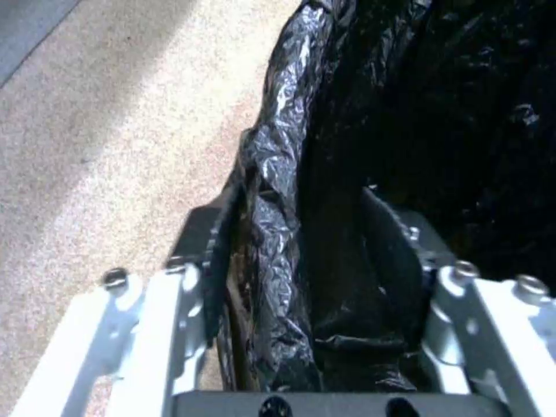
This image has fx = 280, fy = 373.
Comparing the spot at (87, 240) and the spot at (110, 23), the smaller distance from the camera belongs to the spot at (87, 240).
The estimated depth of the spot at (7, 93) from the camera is 39.2 centimeters.
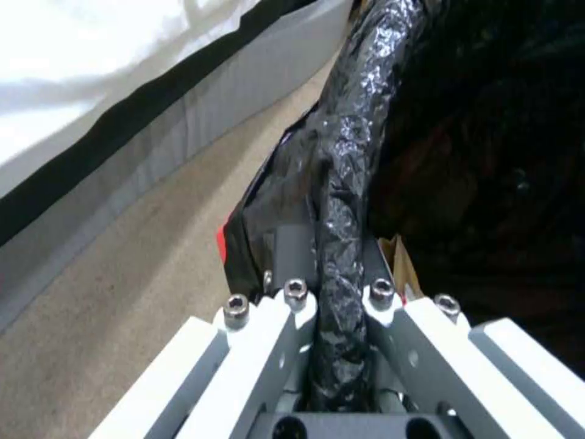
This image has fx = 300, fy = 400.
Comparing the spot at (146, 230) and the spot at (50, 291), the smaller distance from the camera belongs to the spot at (50, 291).
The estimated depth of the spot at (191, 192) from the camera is 68.9 centimeters.
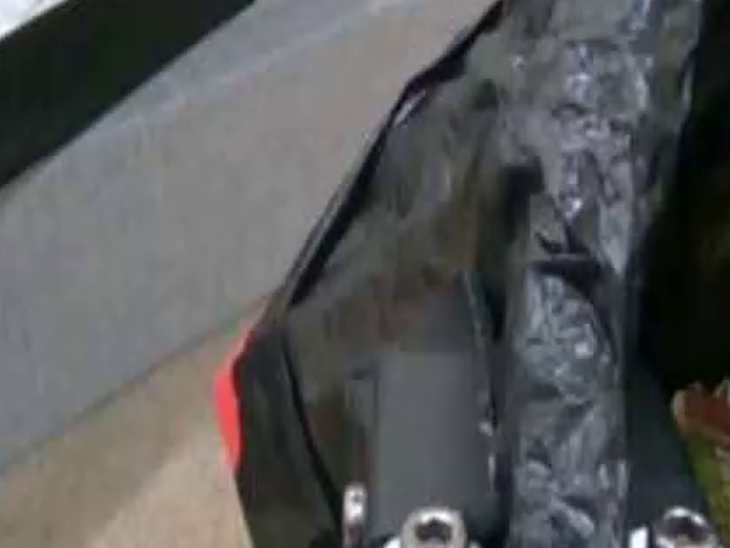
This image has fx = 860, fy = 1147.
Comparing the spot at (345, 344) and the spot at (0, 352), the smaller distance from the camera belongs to the spot at (345, 344).
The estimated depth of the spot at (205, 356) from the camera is 65.7 centimeters.
